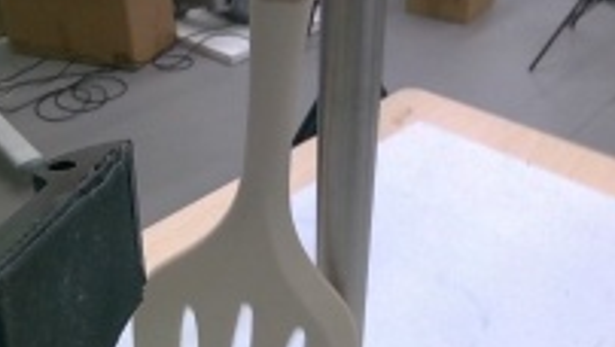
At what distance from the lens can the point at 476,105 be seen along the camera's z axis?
214.2cm

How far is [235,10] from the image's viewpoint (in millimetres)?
2536

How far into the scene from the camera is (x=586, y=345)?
1.408 ft

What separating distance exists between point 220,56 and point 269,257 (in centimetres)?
226.0

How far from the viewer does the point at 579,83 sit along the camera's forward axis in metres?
2.30

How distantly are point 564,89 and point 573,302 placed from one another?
1.97 metres

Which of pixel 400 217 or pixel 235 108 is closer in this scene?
pixel 400 217

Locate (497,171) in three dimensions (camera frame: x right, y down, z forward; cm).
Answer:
(17.7, -0.2, 60.7)

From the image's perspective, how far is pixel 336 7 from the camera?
18.3 cm

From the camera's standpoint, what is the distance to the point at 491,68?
2.41m

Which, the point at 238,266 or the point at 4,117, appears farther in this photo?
the point at 4,117

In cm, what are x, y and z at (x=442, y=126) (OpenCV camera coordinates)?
(14.8, -5.2, 71.1)

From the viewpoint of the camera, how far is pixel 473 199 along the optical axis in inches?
22.37

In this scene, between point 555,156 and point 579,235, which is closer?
point 579,235

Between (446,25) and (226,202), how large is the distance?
2.38 meters

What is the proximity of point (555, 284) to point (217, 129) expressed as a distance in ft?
5.10

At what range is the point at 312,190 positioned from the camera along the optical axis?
22.84 inches

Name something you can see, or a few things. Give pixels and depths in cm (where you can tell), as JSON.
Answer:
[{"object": "pole", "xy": [348, 86], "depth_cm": 19.4}, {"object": "spatula", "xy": [248, 342]}]
